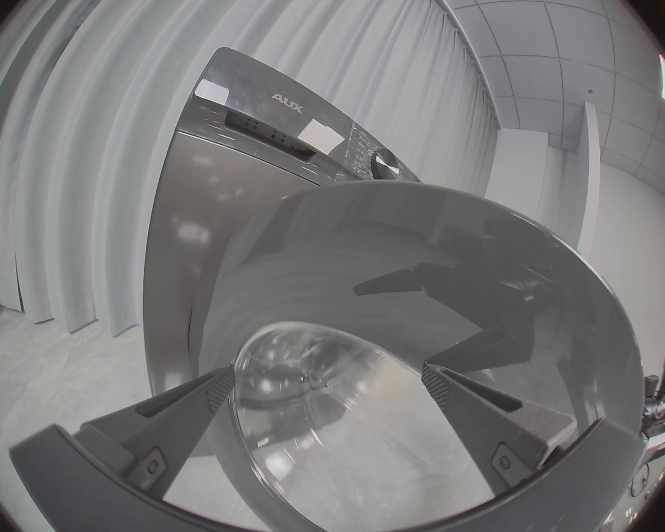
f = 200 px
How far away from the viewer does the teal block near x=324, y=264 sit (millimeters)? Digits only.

Not visible.

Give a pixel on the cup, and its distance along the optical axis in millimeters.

Not in view.

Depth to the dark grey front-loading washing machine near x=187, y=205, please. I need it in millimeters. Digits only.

188

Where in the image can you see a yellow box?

No yellow box visible.

